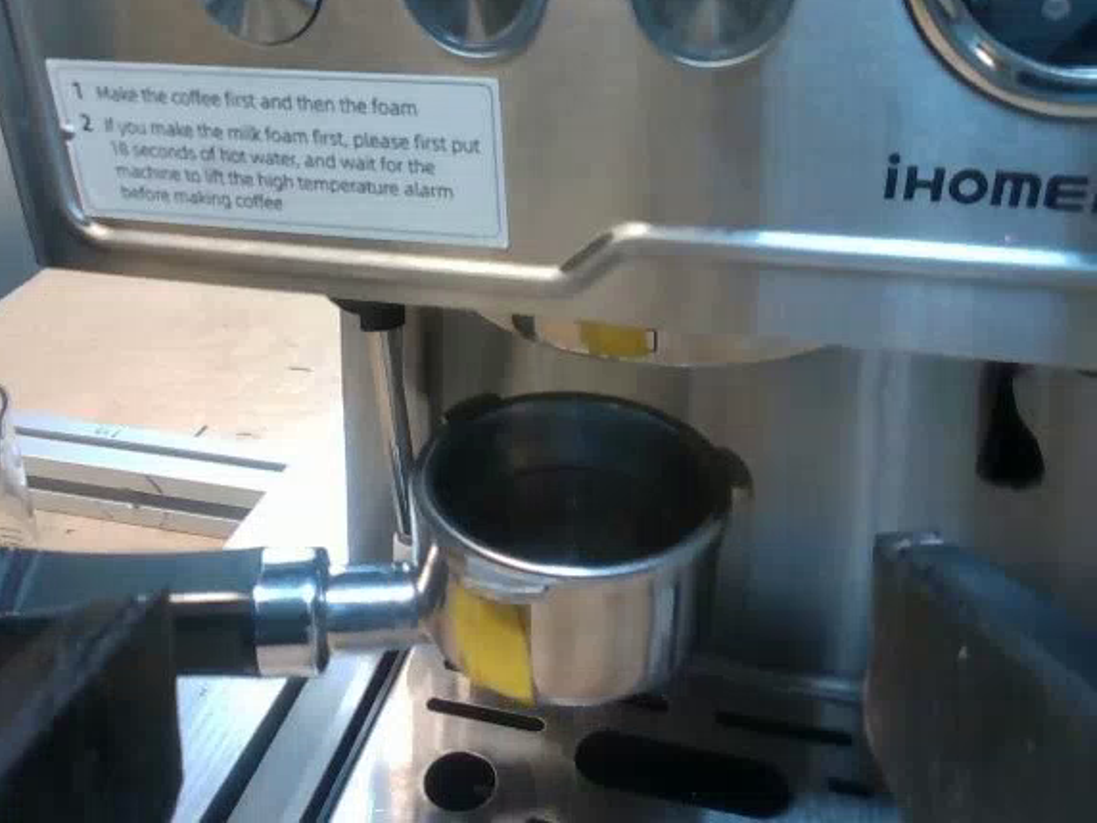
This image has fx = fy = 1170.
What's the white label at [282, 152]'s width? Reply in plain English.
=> Probably around 2.5 cm.
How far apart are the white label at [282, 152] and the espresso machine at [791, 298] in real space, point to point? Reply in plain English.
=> Looks like 7.6 cm.
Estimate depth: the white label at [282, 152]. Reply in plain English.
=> The camera is 17.1 cm from the white label at [282, 152].
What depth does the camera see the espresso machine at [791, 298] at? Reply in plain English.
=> The depth is 16.1 cm.
